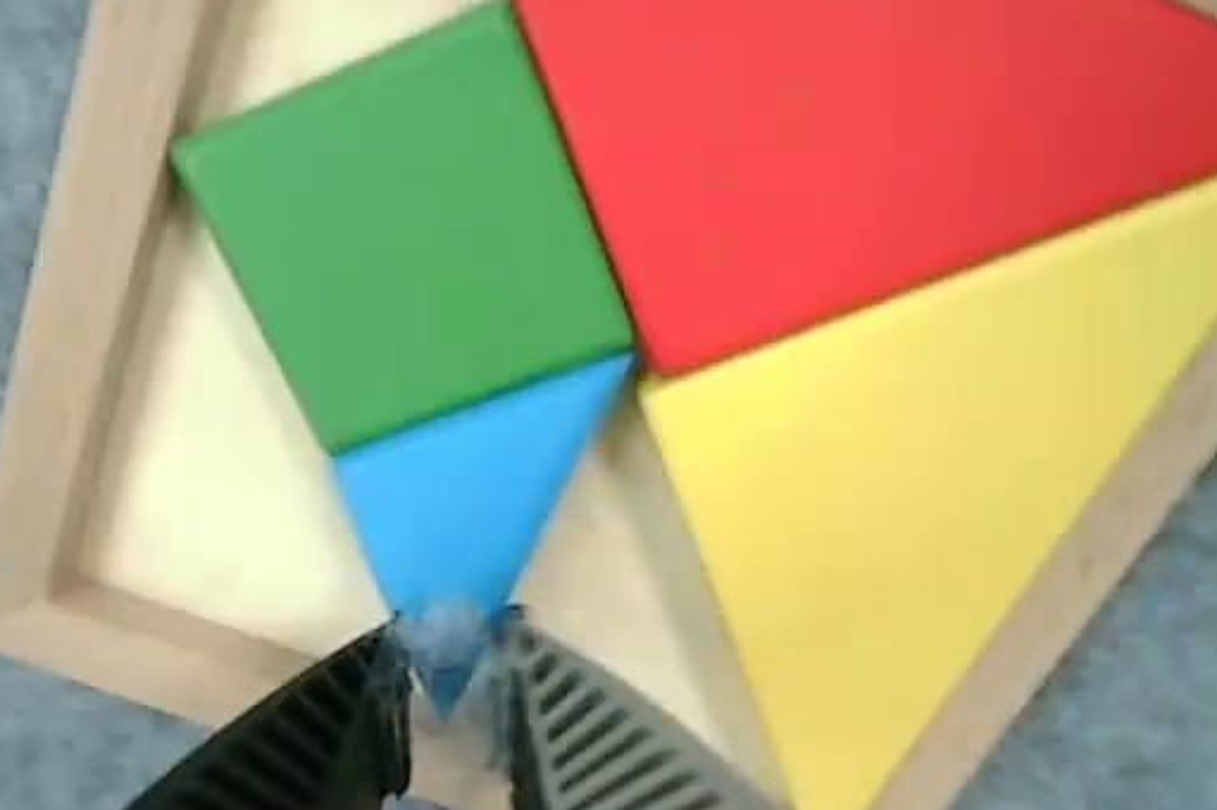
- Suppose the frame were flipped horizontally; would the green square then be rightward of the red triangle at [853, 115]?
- Yes
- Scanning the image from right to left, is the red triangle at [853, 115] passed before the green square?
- Yes
